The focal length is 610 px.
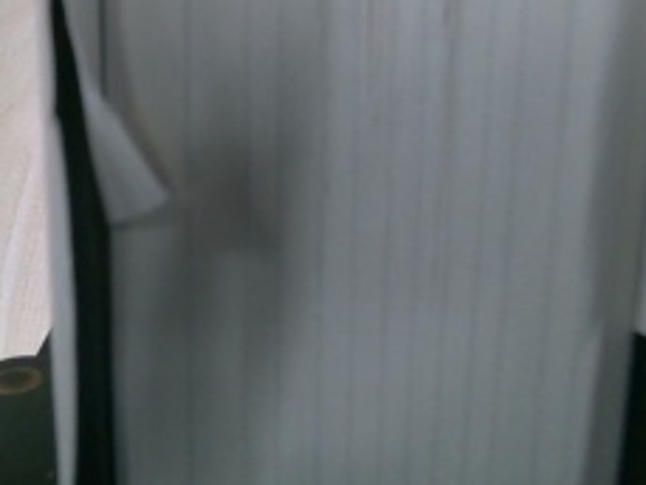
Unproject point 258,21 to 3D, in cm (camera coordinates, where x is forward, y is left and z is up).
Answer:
(5.4, 0.6, 2.0)

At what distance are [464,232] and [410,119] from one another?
0.46 inches

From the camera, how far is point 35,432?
0.07 meters

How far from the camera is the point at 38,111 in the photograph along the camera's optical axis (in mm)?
224

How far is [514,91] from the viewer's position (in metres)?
0.06

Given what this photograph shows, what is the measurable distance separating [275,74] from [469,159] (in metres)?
0.02

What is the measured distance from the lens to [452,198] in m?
0.06

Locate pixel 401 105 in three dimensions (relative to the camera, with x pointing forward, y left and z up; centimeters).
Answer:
(5.7, -0.7, 1.2)

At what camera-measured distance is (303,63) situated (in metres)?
0.06

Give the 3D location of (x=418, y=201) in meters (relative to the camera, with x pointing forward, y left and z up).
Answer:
(0.059, -0.009, 0.004)

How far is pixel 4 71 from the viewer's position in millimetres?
220

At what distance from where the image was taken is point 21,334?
0.23 meters

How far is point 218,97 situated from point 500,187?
27 mm

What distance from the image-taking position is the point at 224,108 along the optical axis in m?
0.06

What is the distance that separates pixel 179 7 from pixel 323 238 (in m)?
0.03

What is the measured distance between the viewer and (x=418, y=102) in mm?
57
